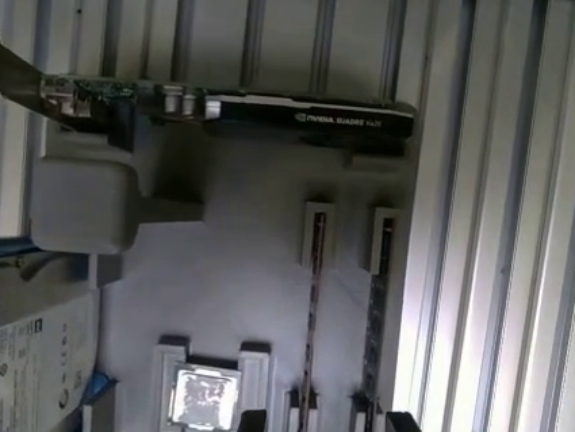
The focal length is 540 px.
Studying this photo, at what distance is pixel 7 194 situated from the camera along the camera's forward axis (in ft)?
1.012

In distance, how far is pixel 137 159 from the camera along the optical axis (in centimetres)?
29.9

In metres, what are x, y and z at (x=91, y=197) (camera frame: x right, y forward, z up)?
(-0.060, 0.163, 0.006)

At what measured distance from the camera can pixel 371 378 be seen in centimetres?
29.4

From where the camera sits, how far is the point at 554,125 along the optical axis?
0.305 metres

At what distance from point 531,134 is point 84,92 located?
23.6 cm

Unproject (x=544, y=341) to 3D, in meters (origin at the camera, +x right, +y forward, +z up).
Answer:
(0.151, 0.307, -0.074)

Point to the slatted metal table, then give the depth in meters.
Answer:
[559,270], 0.306 meters

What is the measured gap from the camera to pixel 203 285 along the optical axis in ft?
0.979

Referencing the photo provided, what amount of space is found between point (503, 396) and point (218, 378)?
6.63 inches

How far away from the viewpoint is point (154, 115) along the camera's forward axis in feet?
0.810

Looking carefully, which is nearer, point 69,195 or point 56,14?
point 69,195

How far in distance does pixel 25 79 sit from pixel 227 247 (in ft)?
0.435

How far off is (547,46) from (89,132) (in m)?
0.251

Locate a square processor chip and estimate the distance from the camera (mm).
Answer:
[203, 398], 289 mm

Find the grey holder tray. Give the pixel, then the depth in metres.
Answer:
[249,201], 0.298 metres

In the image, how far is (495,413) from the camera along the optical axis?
1.008 feet

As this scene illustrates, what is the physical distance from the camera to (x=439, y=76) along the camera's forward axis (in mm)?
305

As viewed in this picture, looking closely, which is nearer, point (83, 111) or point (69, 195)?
point (69, 195)
